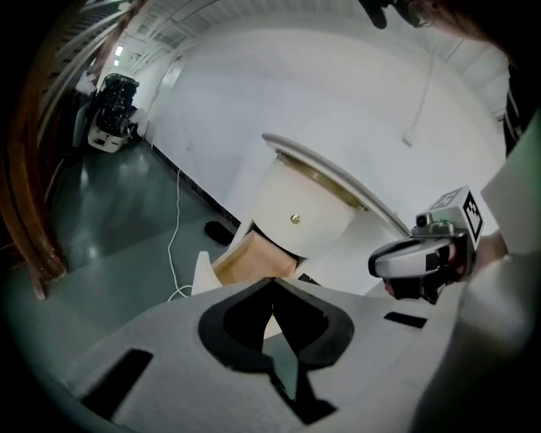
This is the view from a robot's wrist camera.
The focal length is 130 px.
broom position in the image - no broom in view
